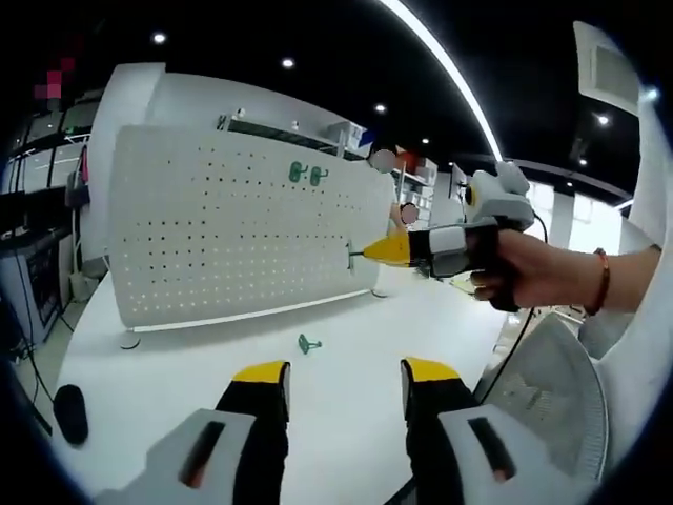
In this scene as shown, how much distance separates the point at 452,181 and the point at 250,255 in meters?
2.043

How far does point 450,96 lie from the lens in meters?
2.373

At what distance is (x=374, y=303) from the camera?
0.627 m

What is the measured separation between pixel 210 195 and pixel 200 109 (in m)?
2.628

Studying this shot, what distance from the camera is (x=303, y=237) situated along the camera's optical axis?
49.2 centimetres

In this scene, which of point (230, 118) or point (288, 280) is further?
point (230, 118)

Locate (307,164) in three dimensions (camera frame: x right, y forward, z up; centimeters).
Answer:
(-7.4, 44.4, 20.0)

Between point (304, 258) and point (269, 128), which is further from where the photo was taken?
point (269, 128)

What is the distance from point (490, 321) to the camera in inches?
22.37

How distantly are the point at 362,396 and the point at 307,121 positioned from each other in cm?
342.6

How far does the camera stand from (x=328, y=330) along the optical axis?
456mm

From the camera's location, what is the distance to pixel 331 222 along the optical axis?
0.537 m

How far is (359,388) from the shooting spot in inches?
11.69

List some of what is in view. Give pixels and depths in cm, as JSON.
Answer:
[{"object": "white table", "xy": [347, 347], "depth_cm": 40.3}]

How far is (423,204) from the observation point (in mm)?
4696

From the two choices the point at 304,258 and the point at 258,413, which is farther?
the point at 304,258

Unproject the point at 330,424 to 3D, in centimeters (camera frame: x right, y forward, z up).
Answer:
(-1.4, 22.4, -21.1)

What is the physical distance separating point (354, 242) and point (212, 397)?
0.499 meters
